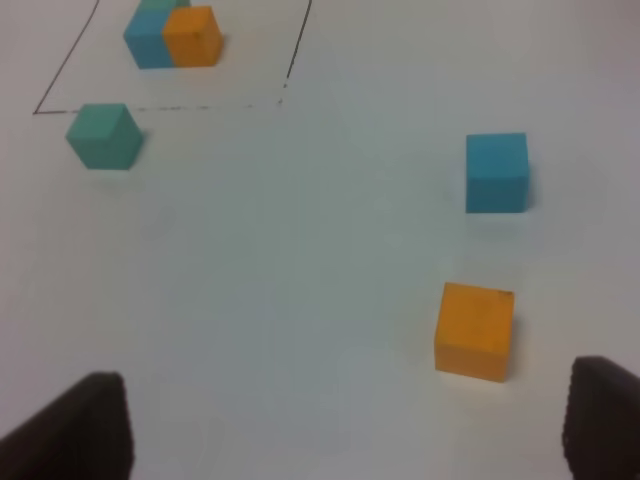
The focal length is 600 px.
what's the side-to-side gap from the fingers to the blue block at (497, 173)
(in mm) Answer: right: 117 mm
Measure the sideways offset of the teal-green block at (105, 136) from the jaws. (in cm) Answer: left: 18.0 cm
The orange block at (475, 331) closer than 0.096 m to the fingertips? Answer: nope
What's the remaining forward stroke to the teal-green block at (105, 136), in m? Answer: roughly 0.402 m
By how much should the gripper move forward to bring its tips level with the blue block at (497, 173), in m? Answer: roughly 0.294 m
